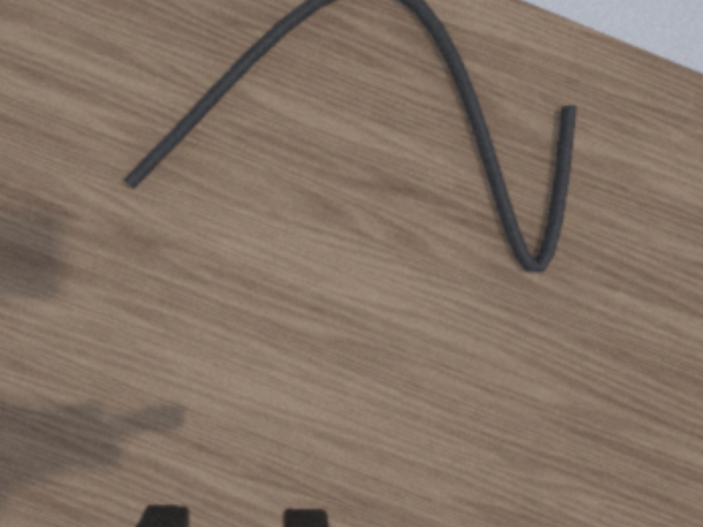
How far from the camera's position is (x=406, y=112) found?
0.785 ft

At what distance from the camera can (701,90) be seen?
255 mm

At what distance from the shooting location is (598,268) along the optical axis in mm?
253

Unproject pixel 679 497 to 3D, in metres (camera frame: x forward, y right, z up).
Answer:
(0.262, 0.145, -0.105)

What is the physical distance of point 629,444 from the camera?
0.848 ft

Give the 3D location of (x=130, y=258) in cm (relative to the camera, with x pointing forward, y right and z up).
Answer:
(22.7, -9.6, 0.2)

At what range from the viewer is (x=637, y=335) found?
0.841 feet

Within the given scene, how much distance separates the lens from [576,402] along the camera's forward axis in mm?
254

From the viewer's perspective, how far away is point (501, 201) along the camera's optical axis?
24.0 centimetres

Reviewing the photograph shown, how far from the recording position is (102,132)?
0.223 m

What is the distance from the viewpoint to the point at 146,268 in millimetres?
228

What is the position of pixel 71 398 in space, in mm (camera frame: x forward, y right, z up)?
(226, -124, -59)
